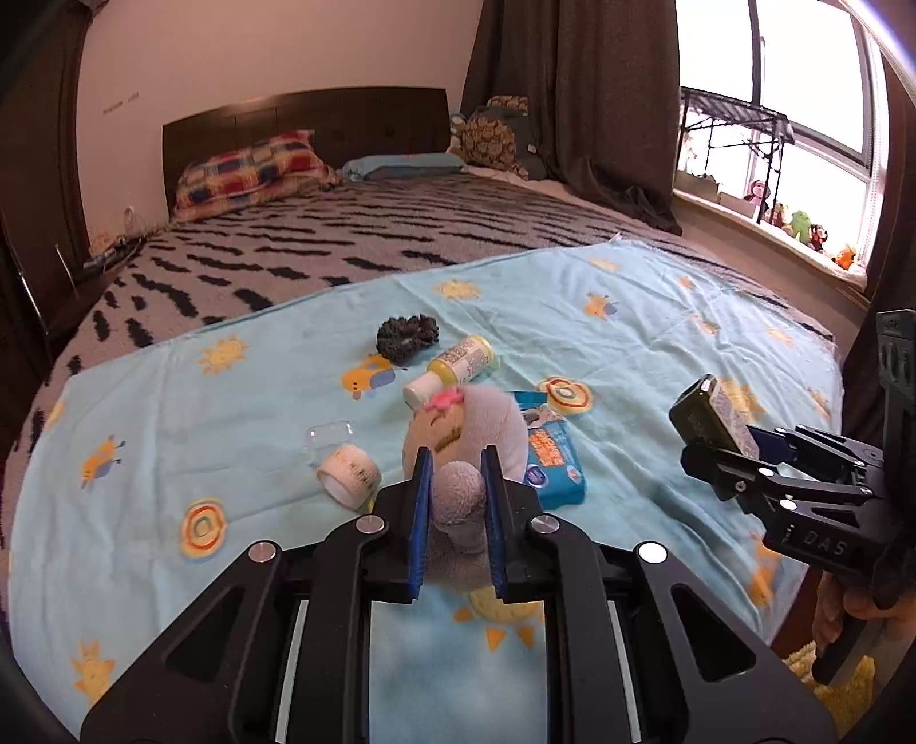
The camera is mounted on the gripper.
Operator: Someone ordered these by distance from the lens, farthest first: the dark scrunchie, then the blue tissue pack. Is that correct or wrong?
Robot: correct
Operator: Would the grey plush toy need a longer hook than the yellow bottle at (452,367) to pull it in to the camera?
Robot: no
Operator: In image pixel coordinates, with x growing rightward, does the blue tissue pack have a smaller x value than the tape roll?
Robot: no
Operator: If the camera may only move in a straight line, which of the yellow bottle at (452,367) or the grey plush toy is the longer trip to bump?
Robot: the yellow bottle
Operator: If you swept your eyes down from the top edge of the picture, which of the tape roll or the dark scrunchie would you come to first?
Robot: the dark scrunchie
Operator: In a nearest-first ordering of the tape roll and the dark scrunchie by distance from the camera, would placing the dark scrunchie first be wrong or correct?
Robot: wrong
